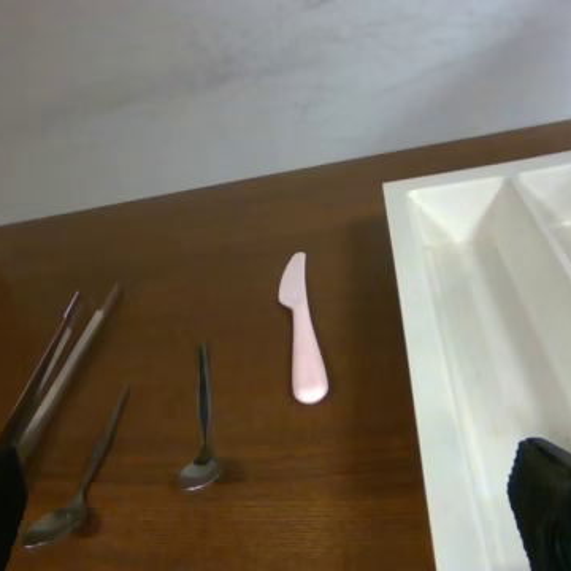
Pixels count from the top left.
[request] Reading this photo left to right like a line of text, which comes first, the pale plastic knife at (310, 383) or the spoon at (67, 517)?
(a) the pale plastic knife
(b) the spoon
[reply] b
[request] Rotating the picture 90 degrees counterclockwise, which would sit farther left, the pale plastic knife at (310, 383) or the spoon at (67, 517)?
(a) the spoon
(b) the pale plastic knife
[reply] b
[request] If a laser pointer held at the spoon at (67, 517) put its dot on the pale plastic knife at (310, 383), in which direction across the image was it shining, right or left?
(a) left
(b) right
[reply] b
